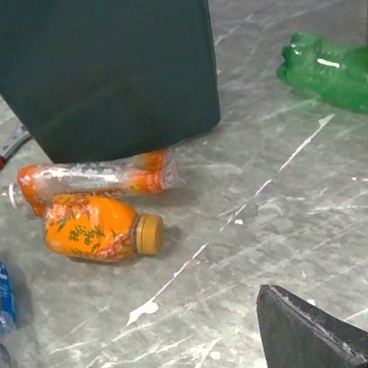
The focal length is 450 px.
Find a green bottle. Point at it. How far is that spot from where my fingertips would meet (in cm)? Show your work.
Where the fingertips would meet: at (128, 294), depth ≈ 14.9 cm
Green bottle: at (350, 76), depth ≈ 47.2 cm
Ahead = object depth - fingertip depth = 47.2 - 14.9 = 32.3 cm
Right of the fingertips ≈ 22.3 cm
Down from the fingertips ≈ -19.0 cm
Straight-line distance = sqrt(ahead^2 + right^2 + down^2) = sqrt(32.3^2 + 22.3^2 + (-19.0)^2) = 43.6 cm
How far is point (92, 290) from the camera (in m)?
0.46
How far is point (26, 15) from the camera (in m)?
0.39
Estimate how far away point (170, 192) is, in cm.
50.6
